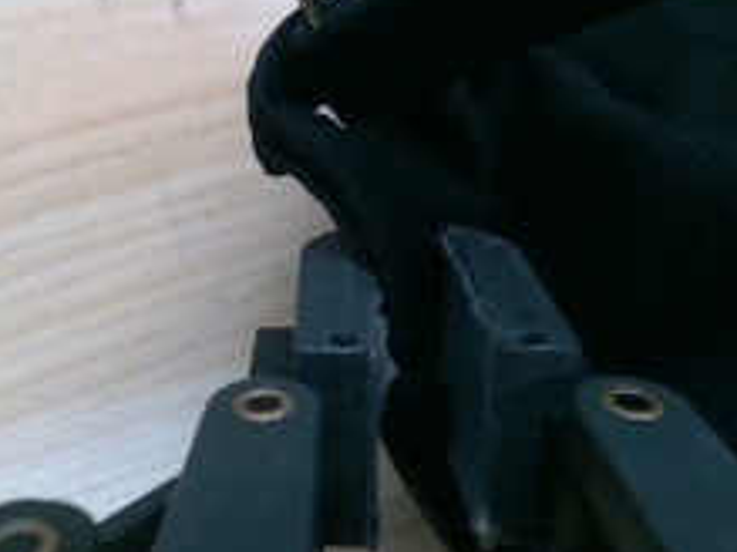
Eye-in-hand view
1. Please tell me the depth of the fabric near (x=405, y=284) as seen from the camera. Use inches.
4.2in
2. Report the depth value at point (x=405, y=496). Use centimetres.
15.0cm
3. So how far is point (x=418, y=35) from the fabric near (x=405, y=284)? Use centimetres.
3.8cm
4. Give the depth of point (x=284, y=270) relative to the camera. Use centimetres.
17.5cm
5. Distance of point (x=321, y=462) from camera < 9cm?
yes
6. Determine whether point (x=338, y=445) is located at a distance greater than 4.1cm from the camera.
yes
